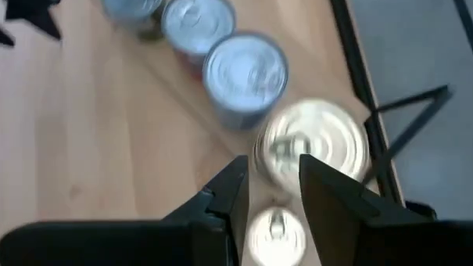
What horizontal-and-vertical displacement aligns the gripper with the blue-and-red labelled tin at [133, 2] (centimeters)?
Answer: 16.0 centimetres to the left; 8.9 centimetres up
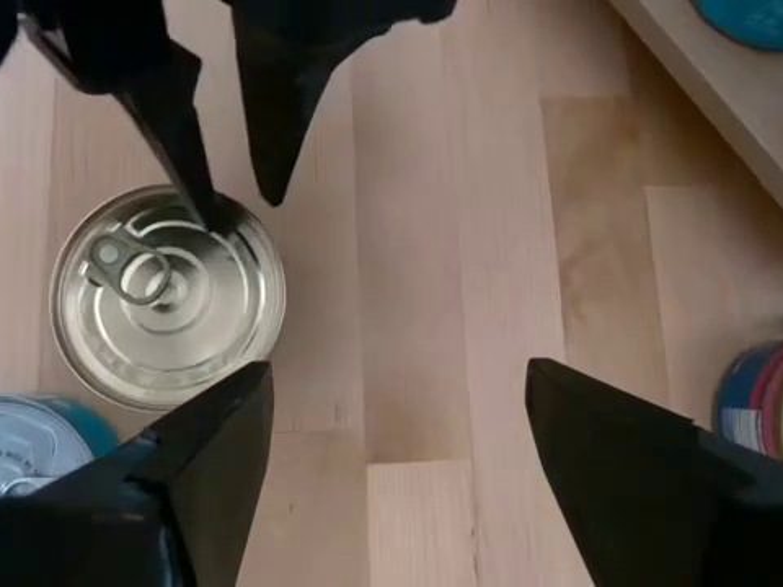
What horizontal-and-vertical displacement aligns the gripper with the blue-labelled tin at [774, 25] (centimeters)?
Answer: 15.7 centimetres to the right; 8.1 centimetres up
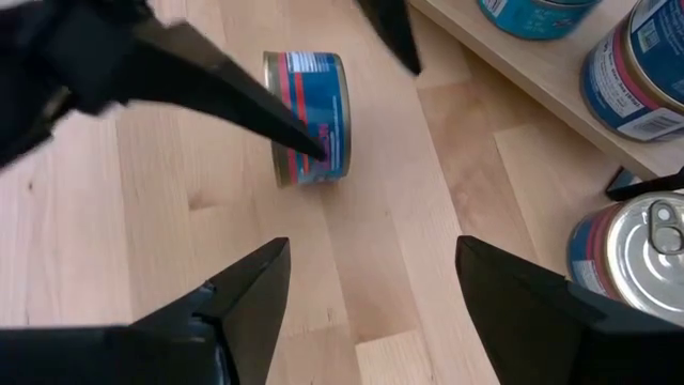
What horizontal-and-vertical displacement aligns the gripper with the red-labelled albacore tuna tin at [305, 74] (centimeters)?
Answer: 2.8 centimetres to the left; 4.9 centimetres up
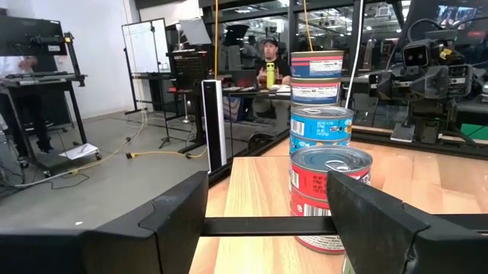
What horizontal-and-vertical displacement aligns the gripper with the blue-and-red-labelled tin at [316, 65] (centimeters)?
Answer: 9.7 centimetres to the right; 3.4 centimetres up
